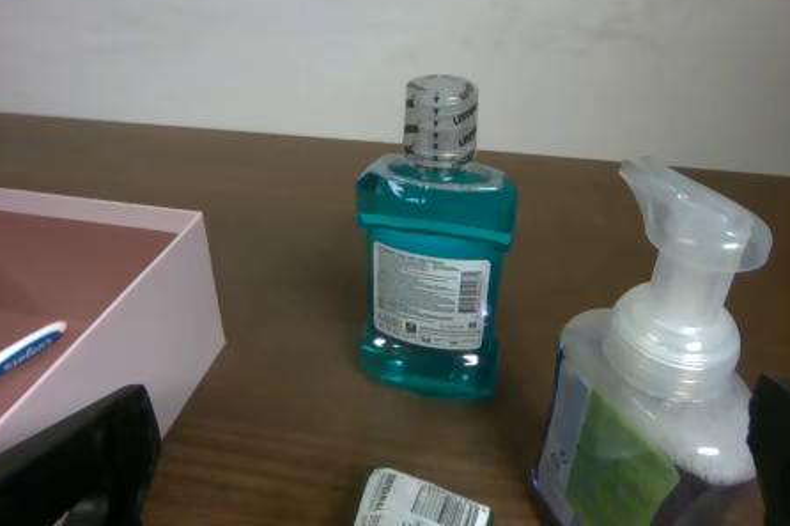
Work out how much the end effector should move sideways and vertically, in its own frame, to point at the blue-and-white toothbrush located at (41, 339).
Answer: 9.1 in to the left; 5.5 in down.
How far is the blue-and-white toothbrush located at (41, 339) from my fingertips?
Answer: 13.2 in.
